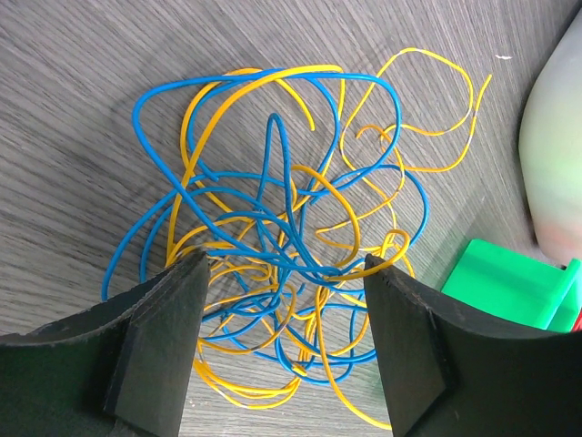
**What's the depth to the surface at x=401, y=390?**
10.2 cm.

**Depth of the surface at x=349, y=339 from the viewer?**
24.6 cm.

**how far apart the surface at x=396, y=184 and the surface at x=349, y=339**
11.0 cm.

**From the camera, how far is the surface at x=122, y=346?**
7.6 cm.

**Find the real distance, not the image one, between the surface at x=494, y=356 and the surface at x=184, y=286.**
9.2 cm.

